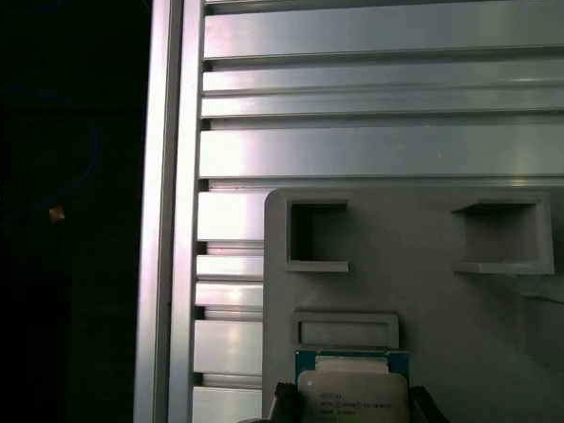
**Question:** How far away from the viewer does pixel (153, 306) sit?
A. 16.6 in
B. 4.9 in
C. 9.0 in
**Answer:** C. 9.0 in

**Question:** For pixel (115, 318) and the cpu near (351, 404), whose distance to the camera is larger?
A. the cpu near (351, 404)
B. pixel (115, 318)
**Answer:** B. pixel (115, 318)

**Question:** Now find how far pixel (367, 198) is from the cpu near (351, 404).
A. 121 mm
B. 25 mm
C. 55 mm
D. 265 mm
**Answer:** A. 121 mm

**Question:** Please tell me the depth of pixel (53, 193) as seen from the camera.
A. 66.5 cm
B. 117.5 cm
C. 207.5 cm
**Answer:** B. 117.5 cm

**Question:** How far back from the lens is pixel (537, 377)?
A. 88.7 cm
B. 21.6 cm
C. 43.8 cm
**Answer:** B. 21.6 cm

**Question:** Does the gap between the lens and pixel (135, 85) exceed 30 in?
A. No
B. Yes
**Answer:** B. Yes

